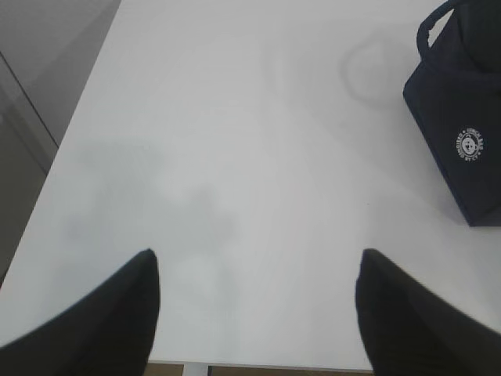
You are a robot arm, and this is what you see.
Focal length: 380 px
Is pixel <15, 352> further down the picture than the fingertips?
yes
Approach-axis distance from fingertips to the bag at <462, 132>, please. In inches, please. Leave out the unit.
9.3
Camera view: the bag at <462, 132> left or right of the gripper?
right
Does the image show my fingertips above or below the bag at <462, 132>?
below
